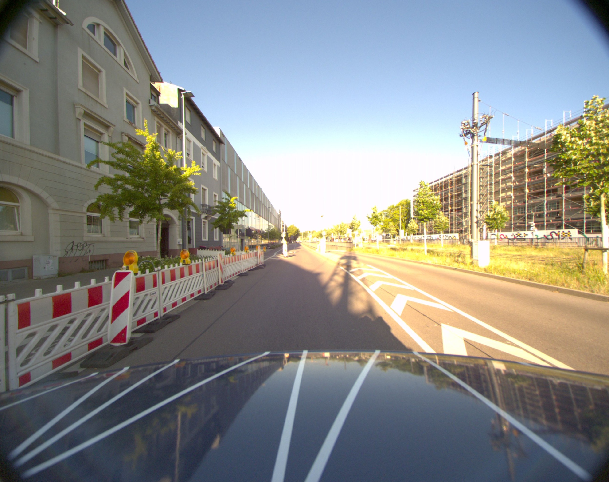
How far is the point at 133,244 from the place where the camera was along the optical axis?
1344cm

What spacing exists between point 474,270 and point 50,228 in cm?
1838

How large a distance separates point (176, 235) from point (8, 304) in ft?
42.7

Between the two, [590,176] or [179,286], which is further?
[590,176]

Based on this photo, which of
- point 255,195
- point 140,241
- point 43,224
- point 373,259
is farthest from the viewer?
point 255,195

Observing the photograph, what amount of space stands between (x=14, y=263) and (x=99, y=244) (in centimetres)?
332

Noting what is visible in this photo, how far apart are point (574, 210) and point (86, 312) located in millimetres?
61214

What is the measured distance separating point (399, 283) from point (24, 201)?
14619 mm

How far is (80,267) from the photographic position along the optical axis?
33.4ft

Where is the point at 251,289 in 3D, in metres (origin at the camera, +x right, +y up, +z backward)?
(-1.98, -1.66, -7.82)

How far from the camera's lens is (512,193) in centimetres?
4571

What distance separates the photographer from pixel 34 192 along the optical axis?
8.42m

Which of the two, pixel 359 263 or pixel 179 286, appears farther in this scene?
pixel 359 263

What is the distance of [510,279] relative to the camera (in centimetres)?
735

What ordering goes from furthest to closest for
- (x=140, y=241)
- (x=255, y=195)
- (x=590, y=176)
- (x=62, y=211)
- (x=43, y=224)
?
(x=255, y=195) > (x=140, y=241) > (x=62, y=211) > (x=43, y=224) > (x=590, y=176)

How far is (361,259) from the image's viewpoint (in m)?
18.5

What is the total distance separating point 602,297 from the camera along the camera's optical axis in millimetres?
5012

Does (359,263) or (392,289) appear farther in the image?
(359,263)

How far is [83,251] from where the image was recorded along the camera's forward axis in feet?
33.8

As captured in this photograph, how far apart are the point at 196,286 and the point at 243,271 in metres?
4.60

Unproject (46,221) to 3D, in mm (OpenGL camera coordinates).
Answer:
(-10839, 918, -8948)

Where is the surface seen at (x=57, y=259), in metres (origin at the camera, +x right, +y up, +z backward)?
(-10.65, -0.69, -9.20)

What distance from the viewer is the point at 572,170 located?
752cm
